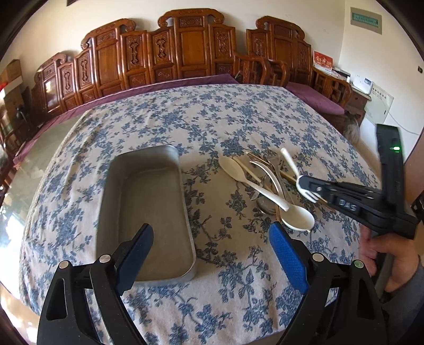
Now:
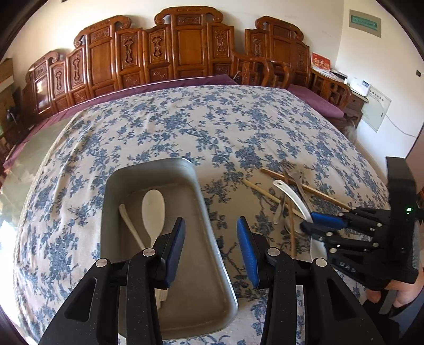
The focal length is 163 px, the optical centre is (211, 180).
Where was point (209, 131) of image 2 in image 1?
[200, 125]
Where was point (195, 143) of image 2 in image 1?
[187, 136]
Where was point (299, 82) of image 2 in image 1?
[301, 80]
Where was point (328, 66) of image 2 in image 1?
[331, 64]
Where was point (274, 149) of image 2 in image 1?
[258, 140]
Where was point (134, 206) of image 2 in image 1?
[131, 186]
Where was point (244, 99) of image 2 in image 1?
[239, 96]
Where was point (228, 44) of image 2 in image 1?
[230, 44]
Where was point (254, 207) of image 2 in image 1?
[230, 187]
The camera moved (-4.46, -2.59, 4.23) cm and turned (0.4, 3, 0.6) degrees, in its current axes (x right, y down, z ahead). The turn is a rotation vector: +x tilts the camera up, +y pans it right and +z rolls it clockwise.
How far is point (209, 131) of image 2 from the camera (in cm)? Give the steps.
In image 1: (200, 125)
Lens distortion: small
Corrected for the turn = (200, 125) rotated by (-0.4, -3, -0.6) degrees = (191, 126)
Shift in x = 191 - 209 = -18 px
Pixels from centre = 191 - 211 = -20 px
Depth = (focal length * move right - pixels from centre * move ahead) / shift = (163 * (-4.46) - (-20) * 4.23) / (-18) = (-726.98 - (-84.6)) / (-18) = -642.38 / (-18) = 35.7 cm
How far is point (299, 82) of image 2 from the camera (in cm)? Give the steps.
In image 1: (301, 80)
Lens distortion: too large to triangulate
Estimated depth ≈ 117.8 cm
